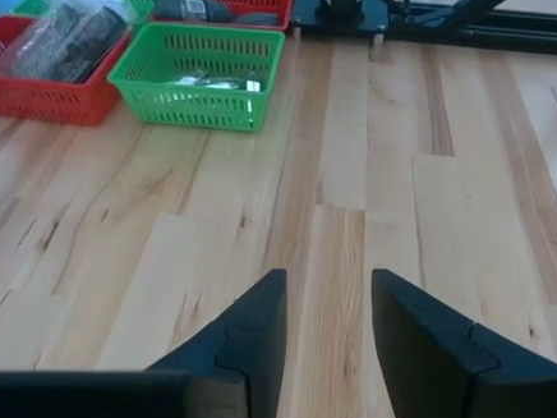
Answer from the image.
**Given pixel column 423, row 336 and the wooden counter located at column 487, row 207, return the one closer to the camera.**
Pixel column 423, row 336.

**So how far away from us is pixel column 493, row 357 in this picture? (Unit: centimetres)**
6.0 centimetres.

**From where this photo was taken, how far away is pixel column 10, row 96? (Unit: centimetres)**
41.2 centimetres.

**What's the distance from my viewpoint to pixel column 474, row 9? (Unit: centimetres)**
49.3 centimetres.

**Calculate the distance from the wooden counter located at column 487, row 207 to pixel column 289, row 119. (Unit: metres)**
0.213 metres.

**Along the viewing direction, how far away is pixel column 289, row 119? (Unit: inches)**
17.2 inches.

